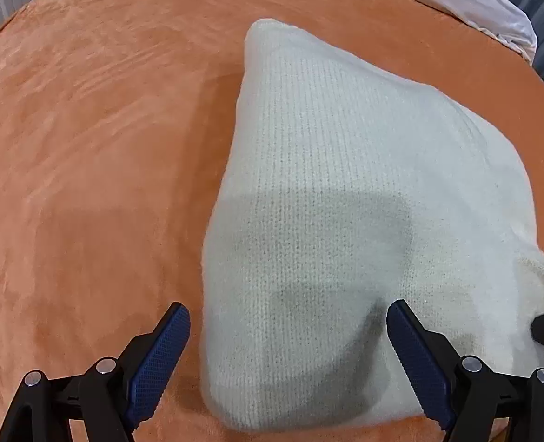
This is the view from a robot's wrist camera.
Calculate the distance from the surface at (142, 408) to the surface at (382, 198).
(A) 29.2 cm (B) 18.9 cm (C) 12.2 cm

C

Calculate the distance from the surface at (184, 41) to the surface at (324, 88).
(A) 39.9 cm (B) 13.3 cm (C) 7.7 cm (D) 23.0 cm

D

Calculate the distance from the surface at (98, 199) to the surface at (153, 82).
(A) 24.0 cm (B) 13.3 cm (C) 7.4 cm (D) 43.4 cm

B

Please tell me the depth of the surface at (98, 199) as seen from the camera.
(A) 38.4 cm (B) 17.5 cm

B

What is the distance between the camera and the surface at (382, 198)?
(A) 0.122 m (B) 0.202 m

A

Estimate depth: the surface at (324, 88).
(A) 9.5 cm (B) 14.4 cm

B

